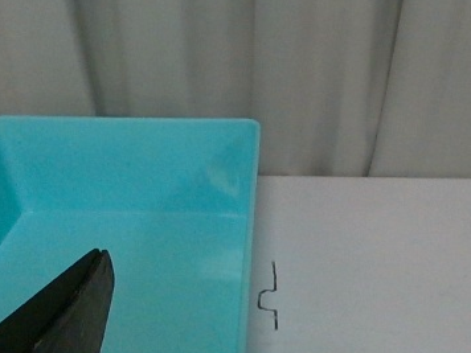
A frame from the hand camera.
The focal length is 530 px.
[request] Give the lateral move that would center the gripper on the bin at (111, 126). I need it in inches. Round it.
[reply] That's 6 in left.
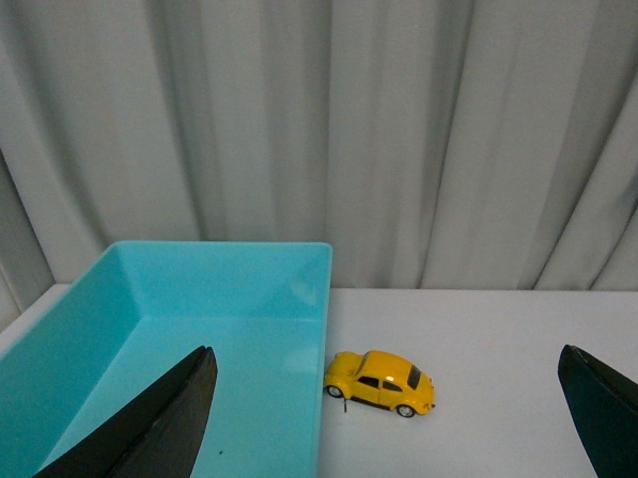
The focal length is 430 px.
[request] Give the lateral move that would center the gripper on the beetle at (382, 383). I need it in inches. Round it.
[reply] That's 1 in right.
